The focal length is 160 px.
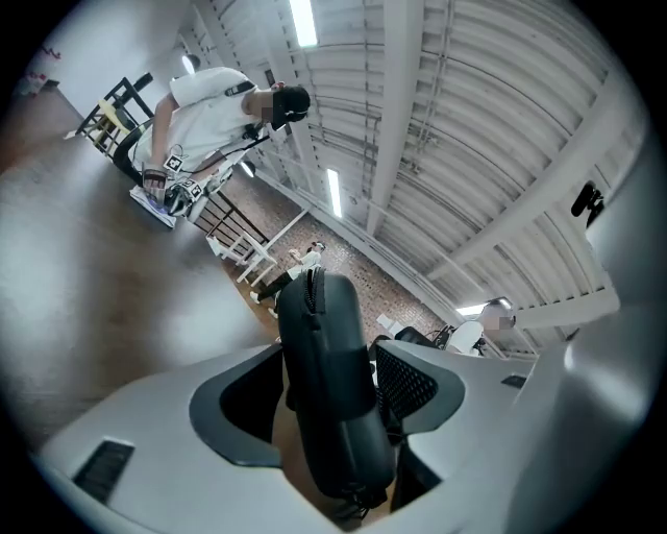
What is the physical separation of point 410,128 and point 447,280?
3045 mm

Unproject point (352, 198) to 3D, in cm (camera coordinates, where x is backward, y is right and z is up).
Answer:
(-261.8, 41.6, 109.6)

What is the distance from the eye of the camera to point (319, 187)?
3888 mm

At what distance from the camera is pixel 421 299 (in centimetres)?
334.8

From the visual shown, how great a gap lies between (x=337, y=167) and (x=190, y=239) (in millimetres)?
3202

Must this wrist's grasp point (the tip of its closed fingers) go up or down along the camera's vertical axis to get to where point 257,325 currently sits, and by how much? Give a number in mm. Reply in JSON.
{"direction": "down", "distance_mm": 196}

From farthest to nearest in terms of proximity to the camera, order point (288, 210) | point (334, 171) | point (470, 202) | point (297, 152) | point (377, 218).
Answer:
point (288, 210) → point (297, 152) → point (377, 218) → point (334, 171) → point (470, 202)

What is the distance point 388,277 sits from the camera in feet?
12.10

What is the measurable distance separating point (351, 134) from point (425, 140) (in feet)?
3.89

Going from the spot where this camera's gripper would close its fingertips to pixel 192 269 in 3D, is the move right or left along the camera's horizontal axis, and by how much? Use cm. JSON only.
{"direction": "left", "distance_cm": 48.6}

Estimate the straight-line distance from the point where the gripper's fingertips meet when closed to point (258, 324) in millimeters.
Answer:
575

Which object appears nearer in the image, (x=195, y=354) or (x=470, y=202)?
(x=195, y=354)

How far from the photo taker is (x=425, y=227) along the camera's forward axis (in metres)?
2.55

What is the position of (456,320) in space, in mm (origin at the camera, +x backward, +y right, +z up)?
(-3033, 3073, -1427)

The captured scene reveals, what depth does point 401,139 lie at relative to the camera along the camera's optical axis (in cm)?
152.1

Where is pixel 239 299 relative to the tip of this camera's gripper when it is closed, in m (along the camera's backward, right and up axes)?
(-0.499, -0.390, -0.111)

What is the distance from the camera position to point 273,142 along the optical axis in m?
3.75

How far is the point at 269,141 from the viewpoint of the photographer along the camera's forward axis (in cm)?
369.0

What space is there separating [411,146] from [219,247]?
351.7 cm

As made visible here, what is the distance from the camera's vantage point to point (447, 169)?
1.49 metres

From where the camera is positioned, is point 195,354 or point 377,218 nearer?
point 195,354

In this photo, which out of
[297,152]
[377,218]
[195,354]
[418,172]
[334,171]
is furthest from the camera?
[297,152]

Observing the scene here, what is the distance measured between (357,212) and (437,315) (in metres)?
3.21

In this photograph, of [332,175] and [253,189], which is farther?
[253,189]

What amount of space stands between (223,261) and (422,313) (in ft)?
15.03

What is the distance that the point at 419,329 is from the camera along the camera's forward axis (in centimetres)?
315.2

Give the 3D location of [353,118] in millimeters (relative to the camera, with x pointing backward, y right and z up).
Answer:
(-1796, 361, 2072)
